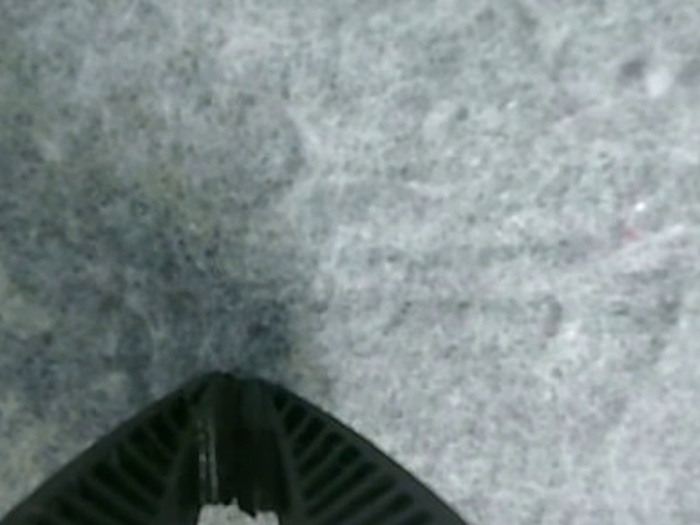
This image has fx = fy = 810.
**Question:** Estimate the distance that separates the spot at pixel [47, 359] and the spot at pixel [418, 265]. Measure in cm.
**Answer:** approximately 6.2 centimeters

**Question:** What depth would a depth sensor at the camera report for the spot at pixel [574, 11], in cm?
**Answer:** approximately 12.3 centimeters

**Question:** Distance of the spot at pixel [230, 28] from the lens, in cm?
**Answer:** approximately 12.5 centimeters

